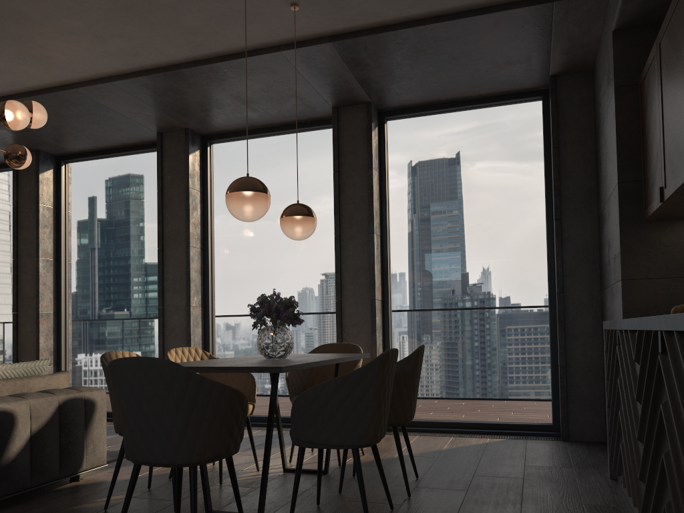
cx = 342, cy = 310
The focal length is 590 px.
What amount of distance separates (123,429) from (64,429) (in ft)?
4.34

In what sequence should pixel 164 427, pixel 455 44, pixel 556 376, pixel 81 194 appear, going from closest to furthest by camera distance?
pixel 164 427, pixel 455 44, pixel 556 376, pixel 81 194

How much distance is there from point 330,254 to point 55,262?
330cm

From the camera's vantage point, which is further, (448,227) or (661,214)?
(448,227)

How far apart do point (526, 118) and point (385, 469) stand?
3.33 metres

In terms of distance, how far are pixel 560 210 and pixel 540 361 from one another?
1299 millimetres

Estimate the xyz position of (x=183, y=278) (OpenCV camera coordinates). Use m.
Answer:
(-1.60, -0.33, 5.96)

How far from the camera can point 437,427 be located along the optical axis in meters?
5.35

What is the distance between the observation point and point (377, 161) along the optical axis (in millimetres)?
5491

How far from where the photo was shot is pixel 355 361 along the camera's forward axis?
441cm

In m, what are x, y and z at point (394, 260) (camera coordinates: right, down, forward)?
(0.49, -0.48, 5.56)

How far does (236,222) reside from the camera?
609 cm

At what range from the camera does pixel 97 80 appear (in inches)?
193

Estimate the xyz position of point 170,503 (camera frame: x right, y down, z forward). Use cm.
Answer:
(-93, 105, 321)

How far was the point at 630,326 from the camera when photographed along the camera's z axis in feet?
8.46

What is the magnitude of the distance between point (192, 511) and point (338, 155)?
12.7 feet

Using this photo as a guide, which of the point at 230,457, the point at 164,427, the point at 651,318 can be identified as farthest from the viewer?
the point at 230,457

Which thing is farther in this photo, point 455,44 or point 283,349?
point 455,44

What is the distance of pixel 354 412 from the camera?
2.67m

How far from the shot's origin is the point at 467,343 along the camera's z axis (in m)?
5.33

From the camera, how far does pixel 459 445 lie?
15.3 ft

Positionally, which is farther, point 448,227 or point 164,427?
point 448,227

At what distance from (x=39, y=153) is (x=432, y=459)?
5.42 metres
